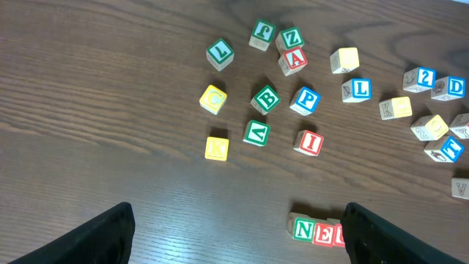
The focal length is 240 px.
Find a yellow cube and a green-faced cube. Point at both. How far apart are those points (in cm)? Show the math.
Yellow cube: at (212, 100), depth ≈ 33.7 cm
Green-faced cube: at (264, 101), depth ≈ 34.3 cm
Gap across the image ≈ 7.4 cm
Depth gap = 34.3 − 33.7 = 0.6 cm
Total distance = √(gap across the image² + depth gap²) = √(7.4² + 0.6²) = 7.4 cm
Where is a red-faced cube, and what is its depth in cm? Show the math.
Pixel: (308, 143)
Edge pixels: (297, 138), (320, 147)
Size in the image = √((320 − 297)² + (147 − 138)²) = 25 px
True size ≈ 3.5 cm
Distance = focal length × true size ÷ size in the image = 240 × 3.5 ÷ 25 = 33.6 cm
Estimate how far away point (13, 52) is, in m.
0.347
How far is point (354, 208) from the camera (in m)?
0.088
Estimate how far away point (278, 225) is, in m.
0.360
